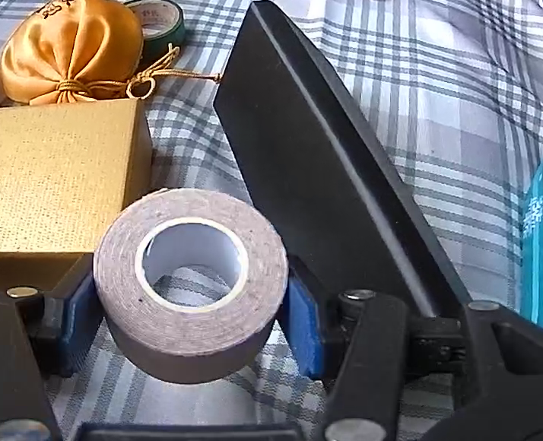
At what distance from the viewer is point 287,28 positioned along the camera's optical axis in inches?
9.27

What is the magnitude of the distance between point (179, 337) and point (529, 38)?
0.377 meters

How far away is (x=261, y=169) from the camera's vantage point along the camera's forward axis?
243 mm

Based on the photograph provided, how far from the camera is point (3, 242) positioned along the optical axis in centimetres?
20.2

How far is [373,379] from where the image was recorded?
2.90 inches

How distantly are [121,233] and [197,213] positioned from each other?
0.061ft

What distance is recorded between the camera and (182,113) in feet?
0.935

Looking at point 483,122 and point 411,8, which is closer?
point 483,122

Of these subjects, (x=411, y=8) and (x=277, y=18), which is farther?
(x=411, y=8)

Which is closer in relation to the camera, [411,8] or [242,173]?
[242,173]

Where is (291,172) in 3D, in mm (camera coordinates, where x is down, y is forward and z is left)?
(-19, 220, -8)

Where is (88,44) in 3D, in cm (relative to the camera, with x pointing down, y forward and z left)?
(-8.7, 26.5, 9.1)

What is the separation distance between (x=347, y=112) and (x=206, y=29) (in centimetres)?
16.7

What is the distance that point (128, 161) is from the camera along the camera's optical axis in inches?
8.97

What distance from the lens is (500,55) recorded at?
1.163ft

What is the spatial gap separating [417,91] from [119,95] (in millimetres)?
163

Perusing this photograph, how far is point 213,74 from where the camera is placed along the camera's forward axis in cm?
31.4

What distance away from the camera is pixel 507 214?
0.880ft

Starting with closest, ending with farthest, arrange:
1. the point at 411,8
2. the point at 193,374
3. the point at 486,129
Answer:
the point at 193,374
the point at 486,129
the point at 411,8

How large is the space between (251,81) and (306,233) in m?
0.078

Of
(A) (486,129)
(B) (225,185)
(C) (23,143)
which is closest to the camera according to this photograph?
(C) (23,143)

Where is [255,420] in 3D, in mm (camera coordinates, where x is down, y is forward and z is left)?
(70, 191, 4)
